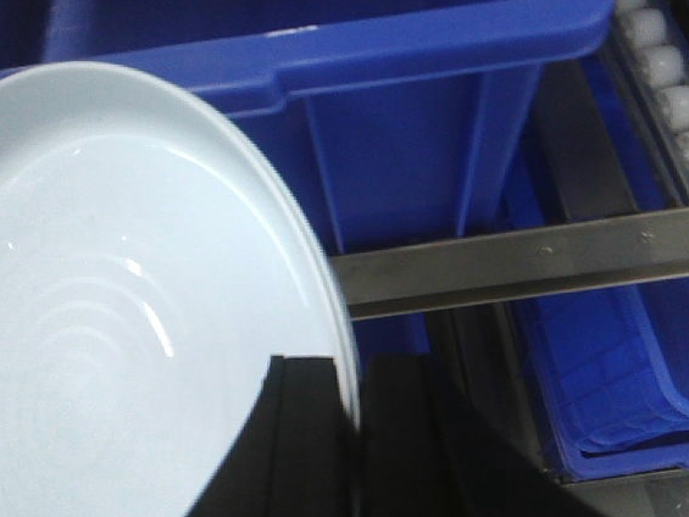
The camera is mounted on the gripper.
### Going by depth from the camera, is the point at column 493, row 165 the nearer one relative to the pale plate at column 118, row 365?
No.

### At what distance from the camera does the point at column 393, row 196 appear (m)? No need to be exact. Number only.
0.29

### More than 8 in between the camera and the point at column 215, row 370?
No.

